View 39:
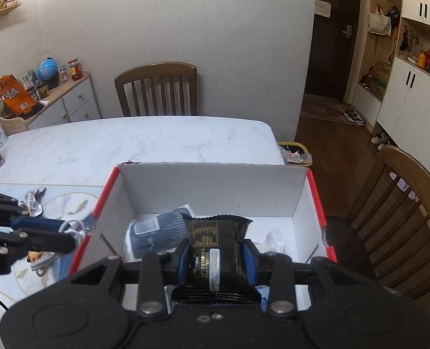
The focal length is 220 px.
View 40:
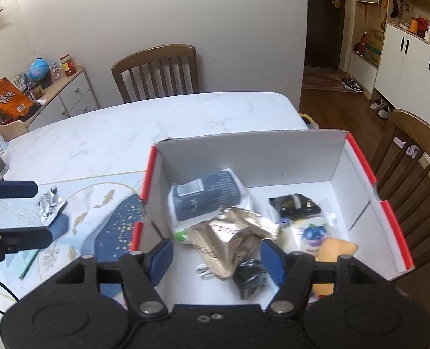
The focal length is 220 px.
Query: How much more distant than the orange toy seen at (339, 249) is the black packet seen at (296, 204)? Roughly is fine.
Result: Approx. 7 centimeters.
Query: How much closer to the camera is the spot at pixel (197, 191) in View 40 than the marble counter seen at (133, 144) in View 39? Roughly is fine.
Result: 25 centimeters.
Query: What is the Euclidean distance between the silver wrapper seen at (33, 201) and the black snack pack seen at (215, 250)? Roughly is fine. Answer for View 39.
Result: Approx. 48 centimeters.
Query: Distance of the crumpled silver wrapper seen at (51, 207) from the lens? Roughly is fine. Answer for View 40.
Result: Approx. 36 centimeters.
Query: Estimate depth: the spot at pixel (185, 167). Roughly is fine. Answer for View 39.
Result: Approx. 30 centimeters.
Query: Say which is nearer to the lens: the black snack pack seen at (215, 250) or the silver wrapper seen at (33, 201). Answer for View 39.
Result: The black snack pack.
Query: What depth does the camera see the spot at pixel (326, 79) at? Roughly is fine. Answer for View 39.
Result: Approx. 244 centimeters.
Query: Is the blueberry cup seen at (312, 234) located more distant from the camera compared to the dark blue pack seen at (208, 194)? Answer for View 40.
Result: Nope.
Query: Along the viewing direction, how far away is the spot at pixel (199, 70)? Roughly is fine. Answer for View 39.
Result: Approx. 112 centimeters.
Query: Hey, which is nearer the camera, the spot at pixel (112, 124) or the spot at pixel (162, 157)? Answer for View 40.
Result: The spot at pixel (162, 157).
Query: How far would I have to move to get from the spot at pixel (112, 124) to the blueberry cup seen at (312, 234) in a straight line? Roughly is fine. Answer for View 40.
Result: Approx. 55 centimeters.
